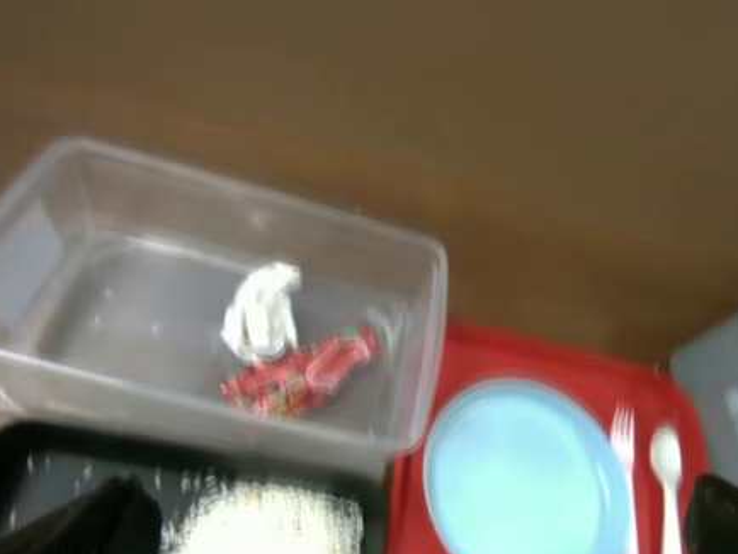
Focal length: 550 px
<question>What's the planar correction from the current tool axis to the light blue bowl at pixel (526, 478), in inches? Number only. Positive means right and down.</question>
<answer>[+3.5, +10.6]</answer>
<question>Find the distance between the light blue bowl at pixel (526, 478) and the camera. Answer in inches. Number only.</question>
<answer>18.7</answer>
